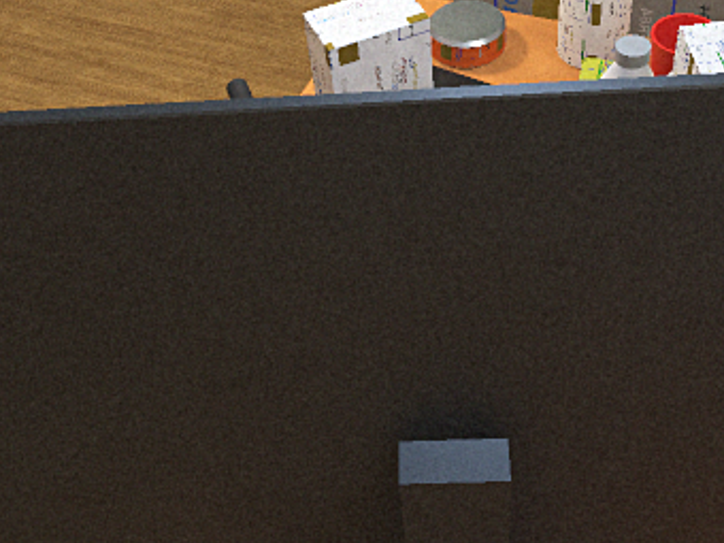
**From the camera, how far is the monitor seen at (478, 320) in cm? Answer in JSON.**
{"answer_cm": 48.0}

**Please report the distance between the lens and the spot at (439, 81). Use cm. Answer in JSON.**
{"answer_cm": 117.6}

**Depth estimate for the spot at (701, 1), please. Use cm. Answer in JSON.**
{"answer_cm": 143.0}

**How far is the can seen at (467, 35) from me, looking through this camera in cm? Answer in JSON.**
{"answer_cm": 118.2}

